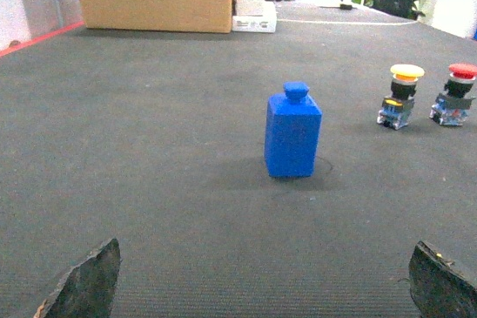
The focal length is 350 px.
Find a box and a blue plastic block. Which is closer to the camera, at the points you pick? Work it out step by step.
Box: pixel (265, 23), depth ≈ 112.3 cm
Blue plastic block: pixel (292, 125), depth ≈ 33.3 cm
Comparison: 33.3 < 112.3
Closer: blue plastic block
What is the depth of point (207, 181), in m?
0.355
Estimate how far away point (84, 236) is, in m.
0.284
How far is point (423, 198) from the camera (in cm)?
33.9
